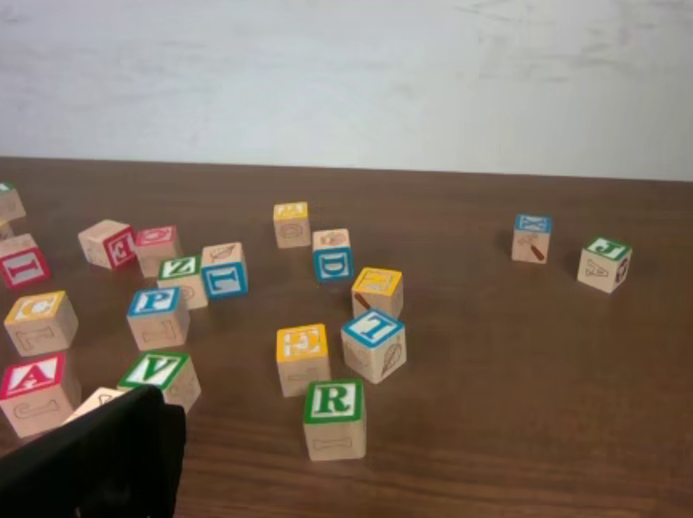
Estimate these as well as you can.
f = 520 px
With respect to the gripper tips, the lateral displacement of the wooden block @ (x=40, y=390) is 8 in to the left.
The along-axis distance from the fingertips to the wooden block @ (x=40, y=390) works out to 6 in.
